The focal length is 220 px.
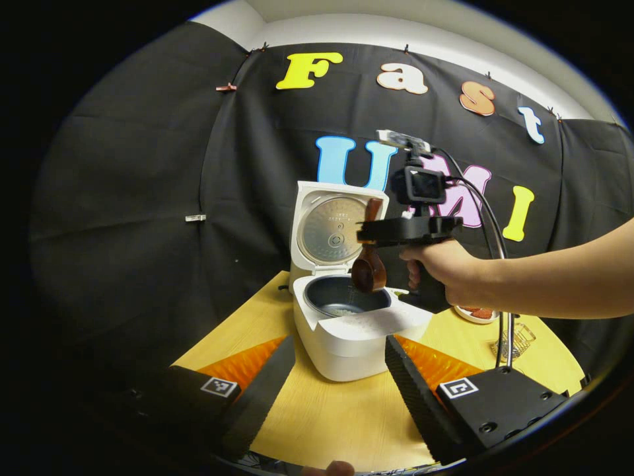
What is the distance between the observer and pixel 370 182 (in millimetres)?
796

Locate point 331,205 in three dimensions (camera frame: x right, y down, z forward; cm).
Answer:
(3.2, -8.5, 48.5)

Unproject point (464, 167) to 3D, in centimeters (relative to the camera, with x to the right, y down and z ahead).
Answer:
(60.5, -34.2, 67.7)

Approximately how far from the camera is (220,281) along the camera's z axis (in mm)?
970

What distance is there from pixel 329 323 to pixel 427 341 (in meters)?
0.35

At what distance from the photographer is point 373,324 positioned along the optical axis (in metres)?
0.32

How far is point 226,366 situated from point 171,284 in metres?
0.89

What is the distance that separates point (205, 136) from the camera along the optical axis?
76.9 centimetres

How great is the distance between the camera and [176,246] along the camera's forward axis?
0.77 meters

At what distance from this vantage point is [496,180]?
0.62m

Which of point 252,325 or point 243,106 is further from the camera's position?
point 243,106

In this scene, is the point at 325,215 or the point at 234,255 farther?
the point at 234,255

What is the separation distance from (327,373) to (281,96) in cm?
114.9

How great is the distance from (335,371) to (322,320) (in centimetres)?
12.7

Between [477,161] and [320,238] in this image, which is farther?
[477,161]

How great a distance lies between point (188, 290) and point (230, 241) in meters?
0.34

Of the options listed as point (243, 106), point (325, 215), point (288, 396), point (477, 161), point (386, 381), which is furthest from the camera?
point (243, 106)

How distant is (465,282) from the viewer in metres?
0.19

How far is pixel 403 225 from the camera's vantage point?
0.22m

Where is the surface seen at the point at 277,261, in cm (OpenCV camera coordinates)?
(-18.3, 12.0, 94.4)

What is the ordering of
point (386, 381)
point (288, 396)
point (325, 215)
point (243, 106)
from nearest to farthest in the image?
point (288, 396) < point (386, 381) < point (325, 215) < point (243, 106)

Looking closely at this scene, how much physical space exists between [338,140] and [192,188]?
0.67 metres

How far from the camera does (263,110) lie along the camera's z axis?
787mm
